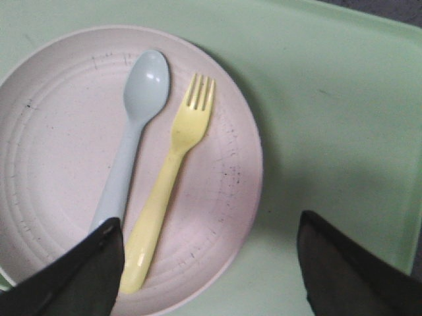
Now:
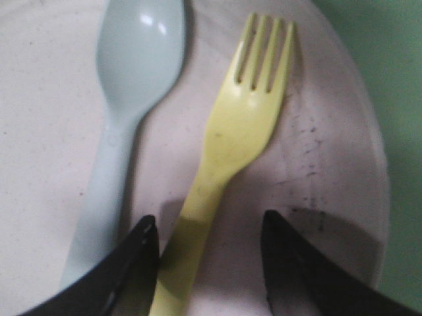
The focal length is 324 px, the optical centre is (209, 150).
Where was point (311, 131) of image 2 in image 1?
[231, 131]
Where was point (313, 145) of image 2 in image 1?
[233, 138]
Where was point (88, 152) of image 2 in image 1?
[114, 144]
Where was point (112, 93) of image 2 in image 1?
[130, 112]
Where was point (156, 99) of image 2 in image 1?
[153, 114]
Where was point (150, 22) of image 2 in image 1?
[151, 77]
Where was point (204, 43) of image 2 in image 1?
[178, 88]
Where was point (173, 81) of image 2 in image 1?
[161, 106]
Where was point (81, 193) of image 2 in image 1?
[109, 167]
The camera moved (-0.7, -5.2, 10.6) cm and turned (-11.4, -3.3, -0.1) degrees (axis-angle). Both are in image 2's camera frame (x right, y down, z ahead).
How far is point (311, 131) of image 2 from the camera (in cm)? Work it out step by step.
Same point in image 1: (231, 131)
Lens distortion: small
With the camera's turn undone = (231, 131) rotated by (11.4, 3.3, 0.1) degrees = (251, 64)
Shift in y = 64 - 131 = -67 px
Pixels from centre = 64 - 150 = -86 px
Depth = (focal length × move down - pixels from centre × move ahead) / shift = (324 × (-5.2) - (-86) × 10.6) / (-67) = (-1684.8 - (-911.6)) / (-67) = -773.2 / (-67) = 11.5 cm
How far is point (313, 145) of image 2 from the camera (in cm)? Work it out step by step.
Same point in image 1: (233, 138)
Lens distortion: small
With the camera's turn undone = (233, 138) rotated by (11.4, 3.3, 0.1) degrees = (253, 72)
Shift in y = 72 - 145 = -73 px
Pixels from centre = 72 - 150 = -78 px
Depth = (focal length × move down - pixels from centre × move ahead) / shift = (324 × (-5.2) - (-78) × 10.6) / (-73) = (-1684.8 - (-826.8)) / (-73) = -858 / (-73) = 11.8 cm
